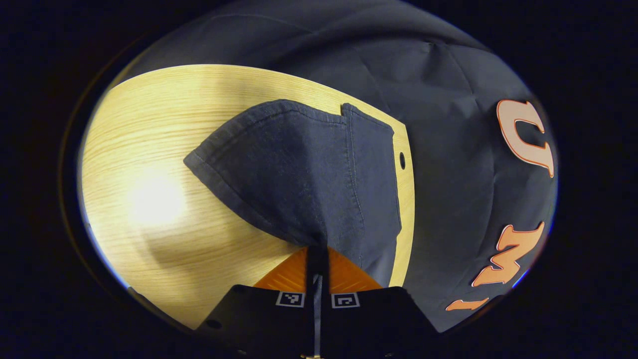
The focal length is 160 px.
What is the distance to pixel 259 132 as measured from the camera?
0.425 ft

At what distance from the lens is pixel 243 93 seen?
5.00 inches

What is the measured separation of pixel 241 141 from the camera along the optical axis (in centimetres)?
11.8

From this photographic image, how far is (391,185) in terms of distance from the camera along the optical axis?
1.140 feet

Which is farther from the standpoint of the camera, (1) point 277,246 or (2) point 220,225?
(1) point 277,246

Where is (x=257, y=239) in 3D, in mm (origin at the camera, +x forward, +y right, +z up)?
(137, -58, -63)

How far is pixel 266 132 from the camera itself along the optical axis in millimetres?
135

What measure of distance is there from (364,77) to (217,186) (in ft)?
2.27

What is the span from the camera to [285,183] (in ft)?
0.49

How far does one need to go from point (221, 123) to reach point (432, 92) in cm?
71.1

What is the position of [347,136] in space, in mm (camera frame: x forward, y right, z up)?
(232, 45, 80)

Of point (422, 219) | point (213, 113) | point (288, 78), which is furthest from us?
point (422, 219)

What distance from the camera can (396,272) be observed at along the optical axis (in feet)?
1.56

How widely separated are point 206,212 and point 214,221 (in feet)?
0.04

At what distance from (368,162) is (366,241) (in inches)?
6.36

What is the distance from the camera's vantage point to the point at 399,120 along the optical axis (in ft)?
1.92

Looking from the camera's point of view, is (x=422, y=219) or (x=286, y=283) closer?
(x=286, y=283)

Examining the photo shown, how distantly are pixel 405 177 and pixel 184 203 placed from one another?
0.57 m

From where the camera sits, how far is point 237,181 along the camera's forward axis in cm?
11.7

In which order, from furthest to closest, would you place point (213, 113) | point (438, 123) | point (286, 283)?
point (438, 123) → point (213, 113) → point (286, 283)

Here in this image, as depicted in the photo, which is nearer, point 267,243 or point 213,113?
point 213,113

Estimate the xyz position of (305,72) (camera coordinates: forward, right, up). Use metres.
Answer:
(0.530, -0.057, 0.540)

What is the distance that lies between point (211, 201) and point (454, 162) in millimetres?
692
